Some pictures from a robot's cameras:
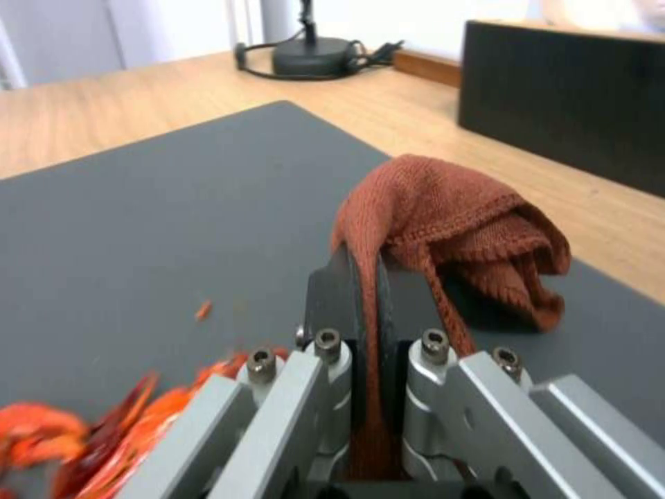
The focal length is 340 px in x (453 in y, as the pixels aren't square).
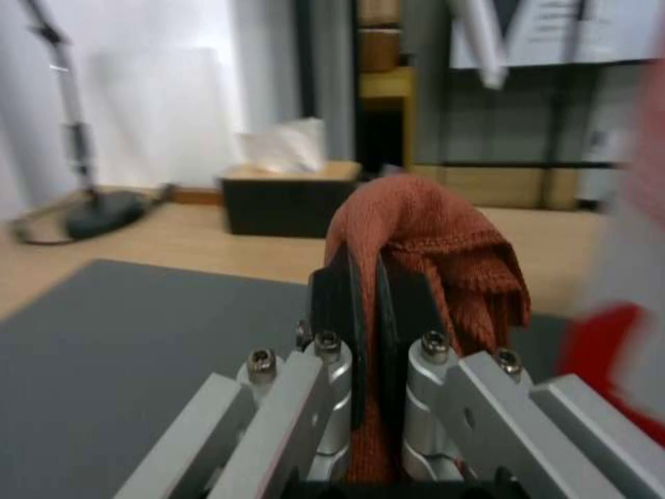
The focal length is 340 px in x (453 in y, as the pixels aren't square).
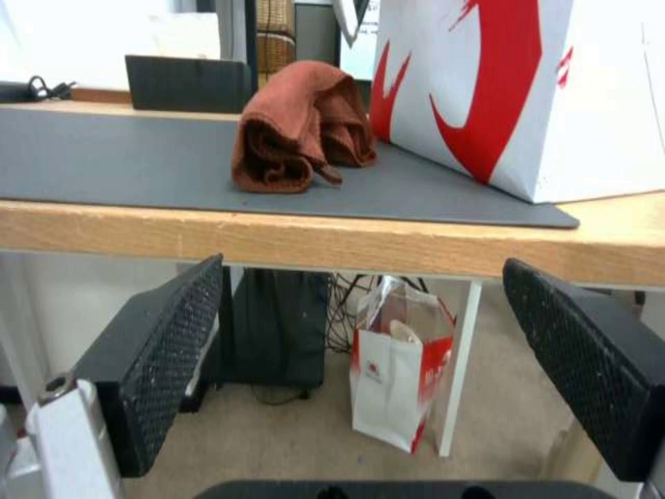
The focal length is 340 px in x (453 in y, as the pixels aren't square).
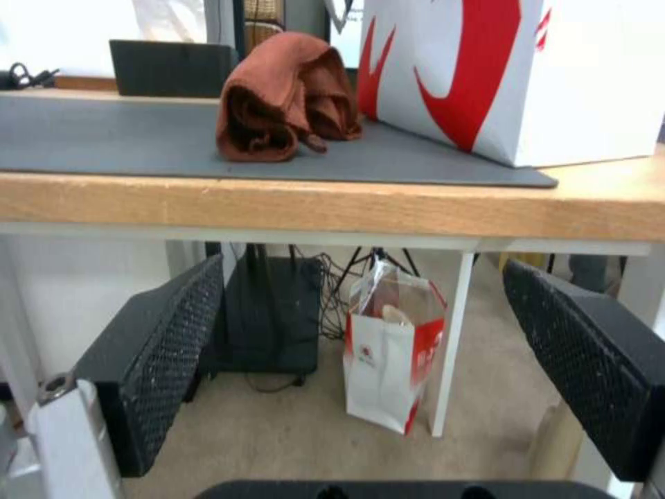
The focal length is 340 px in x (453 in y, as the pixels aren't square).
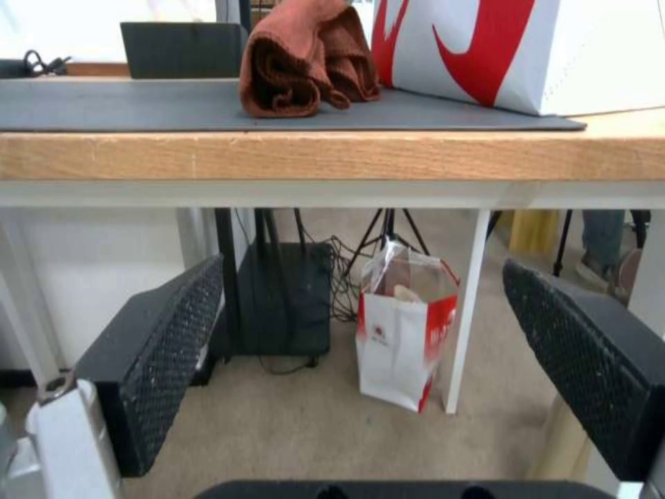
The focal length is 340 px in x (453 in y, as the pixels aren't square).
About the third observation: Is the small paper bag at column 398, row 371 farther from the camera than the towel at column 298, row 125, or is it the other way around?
The small paper bag
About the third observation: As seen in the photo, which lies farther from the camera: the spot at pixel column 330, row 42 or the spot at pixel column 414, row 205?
The spot at pixel column 330, row 42
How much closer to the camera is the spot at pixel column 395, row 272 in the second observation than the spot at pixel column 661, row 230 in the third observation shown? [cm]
13.3 cm
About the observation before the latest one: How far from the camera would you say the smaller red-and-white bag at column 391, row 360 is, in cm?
100.7 cm
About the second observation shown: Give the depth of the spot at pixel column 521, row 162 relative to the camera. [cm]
269.7 cm
